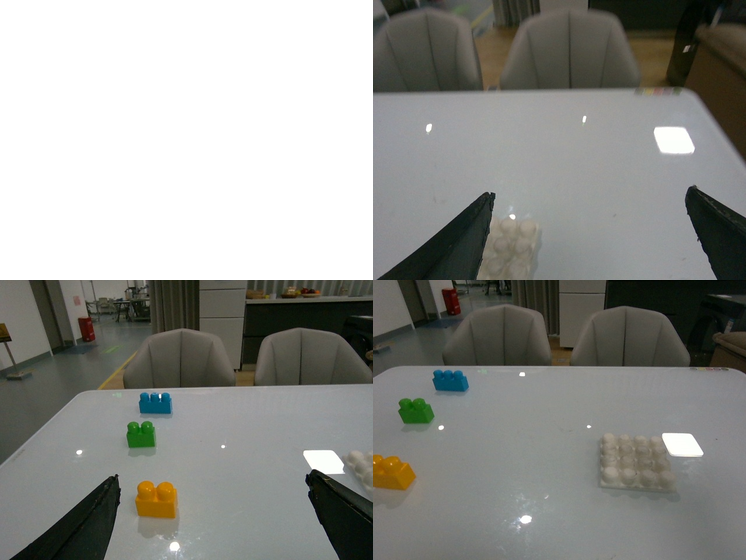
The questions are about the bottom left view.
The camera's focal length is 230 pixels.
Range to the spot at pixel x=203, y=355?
approximately 1.000 meters
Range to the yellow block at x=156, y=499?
approximately 0.369 meters
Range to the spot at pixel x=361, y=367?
approximately 0.936 meters
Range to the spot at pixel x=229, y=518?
approximately 0.381 meters
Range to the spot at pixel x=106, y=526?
approximately 0.087 meters
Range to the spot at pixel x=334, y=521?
approximately 0.084 meters
